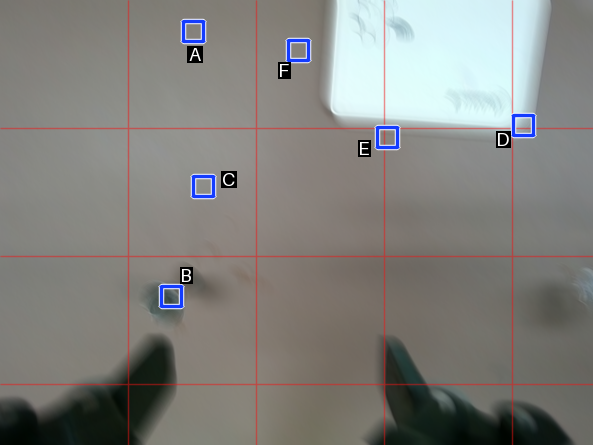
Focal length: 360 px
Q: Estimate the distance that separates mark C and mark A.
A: 0.229 meters.
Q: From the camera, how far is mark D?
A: 0.548 meters.
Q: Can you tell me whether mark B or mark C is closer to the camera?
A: Mark B.
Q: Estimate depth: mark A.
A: 0.526 meters.
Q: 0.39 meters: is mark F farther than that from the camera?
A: Yes.
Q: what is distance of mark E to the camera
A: 0.550 meters.
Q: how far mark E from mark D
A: 0.211 meters.
